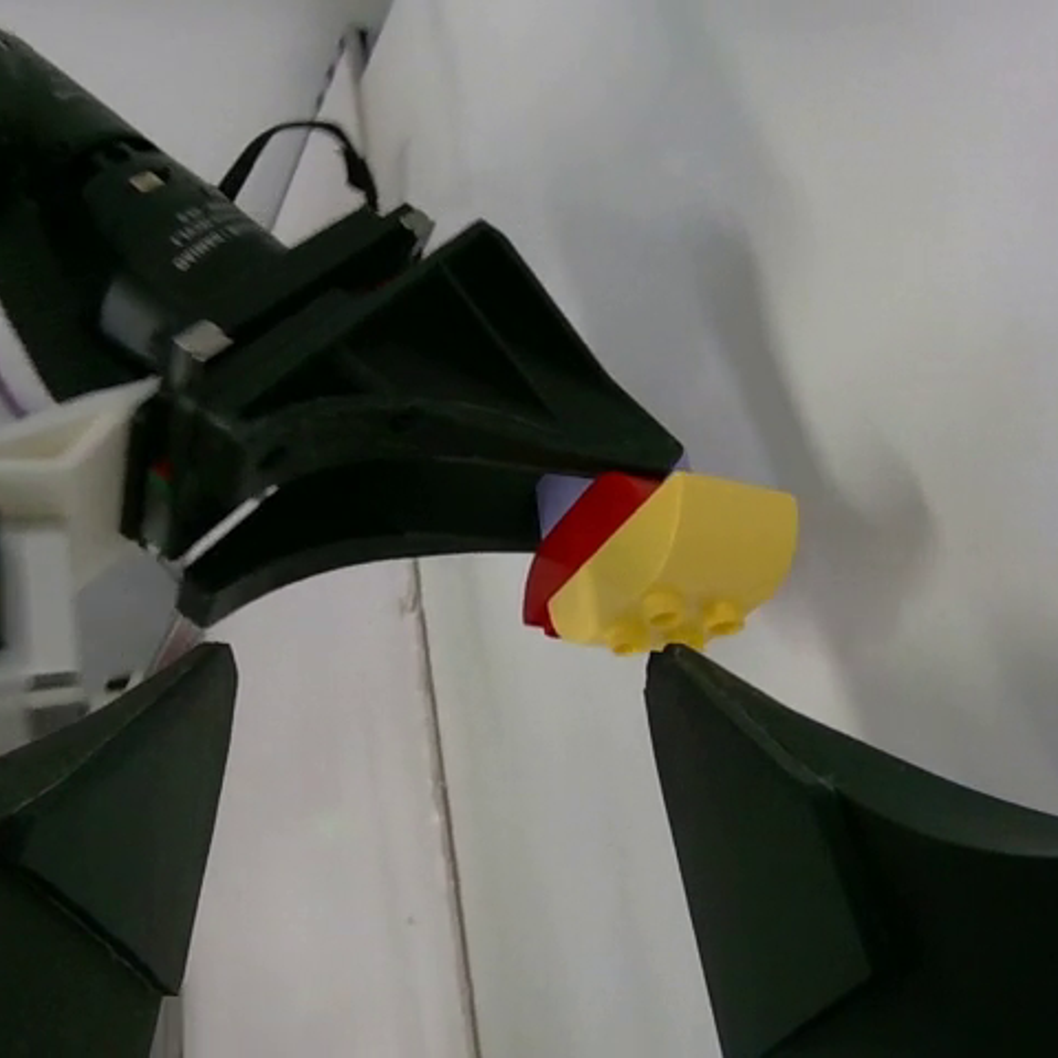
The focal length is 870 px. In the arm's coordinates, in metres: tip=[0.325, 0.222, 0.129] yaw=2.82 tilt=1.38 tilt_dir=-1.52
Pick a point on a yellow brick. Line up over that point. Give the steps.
Yellow brick: at (704, 552)
Going straight down, the gripper lands at: (953, 700)
Offset right in the image: about 0.000 m
Offset up in the image: about 0.028 m
Image right, in the arm's axes = (cos(yaw), sin(yaw)) = (cos(2.82), sin(2.82)) = (-0.949, 0.316)
Image up, in the arm's axes = (-sin(yaw), cos(yaw)) = (-0.316, -0.949)
Move = offset right * image right + offset up * image up = 0.000 * (-0.949, 0.316) + 0.028 * (-0.316, -0.949) = (-0.009, -0.027) m
New position = tip + move = (0.325, 0.222) + (-0.009, -0.027) = (0.316, 0.195) m
Length of the move = sqrt((-0.009)^2 + (-0.027)^2) = 0.028 m
Lined up already (within 0.02 m)? 0.028 >= 0.02, so no
